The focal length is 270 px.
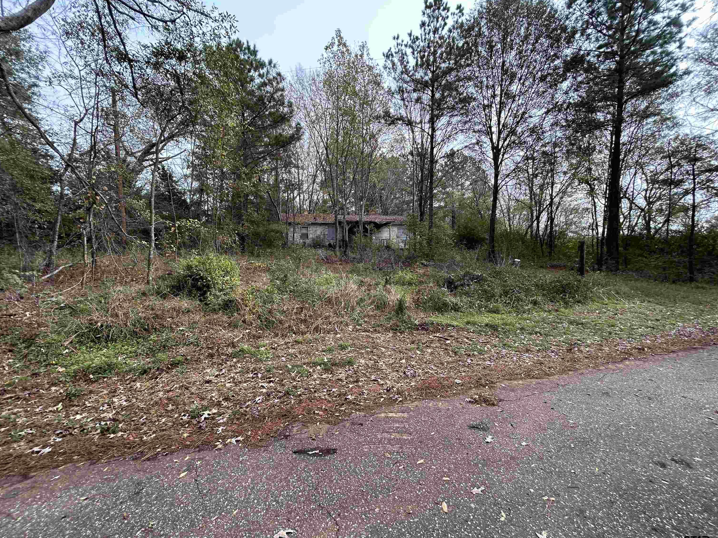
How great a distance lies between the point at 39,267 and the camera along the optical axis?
6.00m

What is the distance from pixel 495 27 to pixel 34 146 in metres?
18.3

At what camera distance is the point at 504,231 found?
20555 millimetres

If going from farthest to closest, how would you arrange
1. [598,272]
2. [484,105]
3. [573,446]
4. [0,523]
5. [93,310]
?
[484,105]
[598,272]
[93,310]
[573,446]
[0,523]

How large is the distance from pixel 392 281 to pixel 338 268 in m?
4.20

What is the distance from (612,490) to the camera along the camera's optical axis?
68.3 inches

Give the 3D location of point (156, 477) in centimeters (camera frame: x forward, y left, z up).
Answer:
(183, 140, -144)

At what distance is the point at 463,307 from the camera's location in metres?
6.26

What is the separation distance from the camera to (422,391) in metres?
2.95

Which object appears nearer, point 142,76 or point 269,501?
point 269,501

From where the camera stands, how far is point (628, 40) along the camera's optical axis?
11938 mm

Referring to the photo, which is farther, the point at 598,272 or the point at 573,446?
the point at 598,272

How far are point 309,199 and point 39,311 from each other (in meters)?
28.7

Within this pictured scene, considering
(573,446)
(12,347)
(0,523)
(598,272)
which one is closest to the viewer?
(0,523)

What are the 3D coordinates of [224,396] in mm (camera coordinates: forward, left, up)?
(2850, 1438, -1364)

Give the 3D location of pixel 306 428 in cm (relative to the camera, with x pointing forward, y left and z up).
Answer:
(234, 46, -140)

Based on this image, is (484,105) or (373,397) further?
(484,105)

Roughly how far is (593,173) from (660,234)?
16.4 ft

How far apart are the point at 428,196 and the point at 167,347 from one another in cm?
1786

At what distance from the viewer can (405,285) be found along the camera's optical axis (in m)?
8.18

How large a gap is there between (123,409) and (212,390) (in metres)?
0.78

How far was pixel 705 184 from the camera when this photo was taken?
11390mm

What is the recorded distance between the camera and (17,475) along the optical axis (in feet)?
6.04
